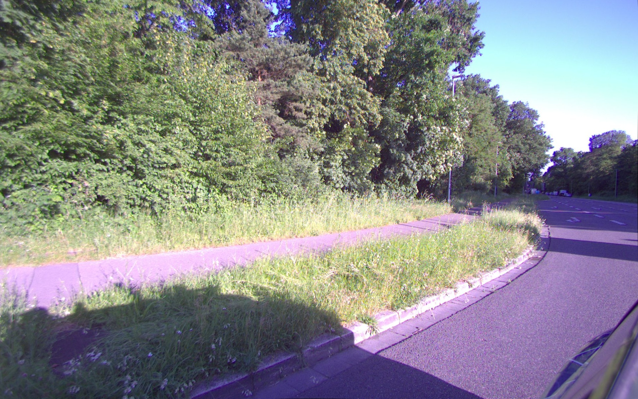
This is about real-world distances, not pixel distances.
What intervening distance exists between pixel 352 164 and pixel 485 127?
4008 cm

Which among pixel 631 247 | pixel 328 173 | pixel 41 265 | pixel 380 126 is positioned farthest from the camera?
pixel 380 126

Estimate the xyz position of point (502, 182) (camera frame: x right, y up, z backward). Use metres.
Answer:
(33.73, 2.31, -59.13)

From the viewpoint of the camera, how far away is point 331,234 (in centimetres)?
933

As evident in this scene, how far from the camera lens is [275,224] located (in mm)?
9135

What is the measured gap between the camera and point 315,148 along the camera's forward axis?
1460 centimetres

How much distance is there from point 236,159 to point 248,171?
1.54 feet

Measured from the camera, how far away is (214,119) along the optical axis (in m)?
9.44

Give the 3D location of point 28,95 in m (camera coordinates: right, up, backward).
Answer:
(-5.43, 1.82, -6.25)

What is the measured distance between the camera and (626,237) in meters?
11.3

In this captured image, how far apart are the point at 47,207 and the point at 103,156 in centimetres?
150

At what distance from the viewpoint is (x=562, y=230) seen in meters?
13.1

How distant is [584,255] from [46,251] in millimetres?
11481

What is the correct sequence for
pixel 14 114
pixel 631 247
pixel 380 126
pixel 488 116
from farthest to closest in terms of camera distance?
pixel 488 116, pixel 380 126, pixel 631 247, pixel 14 114

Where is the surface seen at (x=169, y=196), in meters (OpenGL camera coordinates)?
(-3.49, -0.02, -7.92)

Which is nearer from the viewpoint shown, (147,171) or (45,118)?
(45,118)

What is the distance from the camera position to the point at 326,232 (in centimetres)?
966

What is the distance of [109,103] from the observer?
310 inches

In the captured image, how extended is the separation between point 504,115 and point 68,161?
6465cm

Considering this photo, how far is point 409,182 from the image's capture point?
18.6 metres

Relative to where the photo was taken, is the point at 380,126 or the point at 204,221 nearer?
the point at 204,221

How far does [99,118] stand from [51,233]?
3423 mm

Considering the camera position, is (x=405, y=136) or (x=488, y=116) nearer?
(x=405, y=136)
